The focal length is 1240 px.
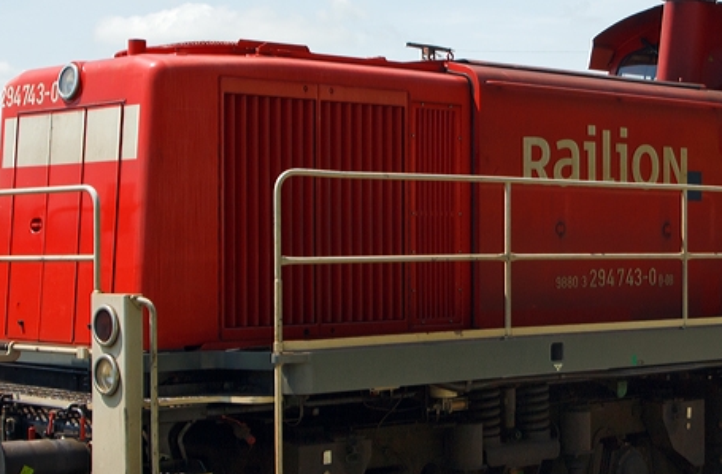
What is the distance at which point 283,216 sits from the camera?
24.2ft

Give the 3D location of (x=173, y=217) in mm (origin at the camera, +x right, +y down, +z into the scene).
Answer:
(-1038, -107, 7072)

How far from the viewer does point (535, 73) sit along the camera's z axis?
347 inches

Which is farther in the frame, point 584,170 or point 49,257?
point 584,170

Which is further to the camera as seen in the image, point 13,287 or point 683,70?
point 683,70

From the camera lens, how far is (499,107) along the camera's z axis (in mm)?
8360

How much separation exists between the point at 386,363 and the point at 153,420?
137 centimetres

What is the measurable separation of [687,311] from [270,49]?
3614 mm

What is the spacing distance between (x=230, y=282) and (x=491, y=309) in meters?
1.94

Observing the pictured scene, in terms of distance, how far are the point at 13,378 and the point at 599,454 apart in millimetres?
3934

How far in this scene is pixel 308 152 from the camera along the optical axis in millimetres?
7558

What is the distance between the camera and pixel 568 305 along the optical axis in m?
8.78

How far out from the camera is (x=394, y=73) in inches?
313

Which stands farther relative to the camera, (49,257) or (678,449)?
(678,449)

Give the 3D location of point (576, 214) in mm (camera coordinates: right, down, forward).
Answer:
(1541, -159, 8740)

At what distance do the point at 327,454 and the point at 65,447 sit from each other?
4.55ft

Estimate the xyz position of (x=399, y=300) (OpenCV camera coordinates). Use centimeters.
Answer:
(25, 41, 796)

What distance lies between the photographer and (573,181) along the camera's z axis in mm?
7692

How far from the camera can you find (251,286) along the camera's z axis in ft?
24.1

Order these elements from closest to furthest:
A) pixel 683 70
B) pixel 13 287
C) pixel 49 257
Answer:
pixel 49 257, pixel 13 287, pixel 683 70

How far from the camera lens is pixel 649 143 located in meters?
9.11

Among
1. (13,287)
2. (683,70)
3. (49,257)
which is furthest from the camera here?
(683,70)

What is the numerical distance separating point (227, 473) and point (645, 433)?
3.49 meters
